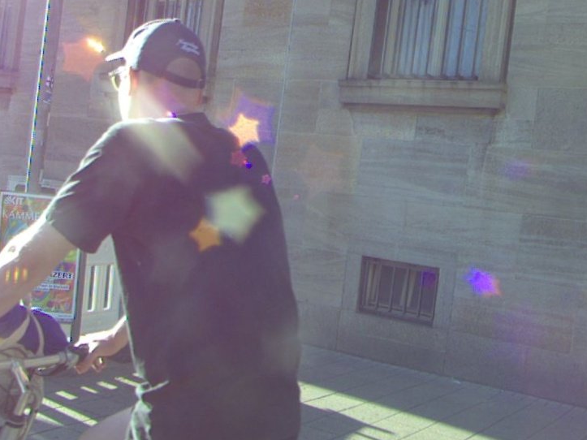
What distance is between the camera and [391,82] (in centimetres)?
758

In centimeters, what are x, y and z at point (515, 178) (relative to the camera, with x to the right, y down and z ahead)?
(196, -36, 695)

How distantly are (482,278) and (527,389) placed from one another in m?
0.99

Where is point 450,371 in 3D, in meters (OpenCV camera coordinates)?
(1.42, 1.30, 7.10)

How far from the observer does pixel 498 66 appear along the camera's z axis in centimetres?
704

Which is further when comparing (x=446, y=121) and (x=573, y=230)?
(x=446, y=121)

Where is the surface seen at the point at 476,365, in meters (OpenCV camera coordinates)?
(1.64, 1.24, 7.04)

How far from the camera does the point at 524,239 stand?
22.6 ft

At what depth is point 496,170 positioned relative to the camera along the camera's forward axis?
7.05 m

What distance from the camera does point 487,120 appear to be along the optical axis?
7.13m

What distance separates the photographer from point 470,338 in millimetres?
7091

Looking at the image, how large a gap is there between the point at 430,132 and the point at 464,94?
1.59 feet

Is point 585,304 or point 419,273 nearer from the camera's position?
point 585,304

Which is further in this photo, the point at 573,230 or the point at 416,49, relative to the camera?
the point at 416,49

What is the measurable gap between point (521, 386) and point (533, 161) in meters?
1.87

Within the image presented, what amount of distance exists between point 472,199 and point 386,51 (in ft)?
5.55

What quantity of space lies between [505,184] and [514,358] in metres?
1.46

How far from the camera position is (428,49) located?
7.84 meters

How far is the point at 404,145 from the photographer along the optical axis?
24.9 feet

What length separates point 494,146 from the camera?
7077 millimetres

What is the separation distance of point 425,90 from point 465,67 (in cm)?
54
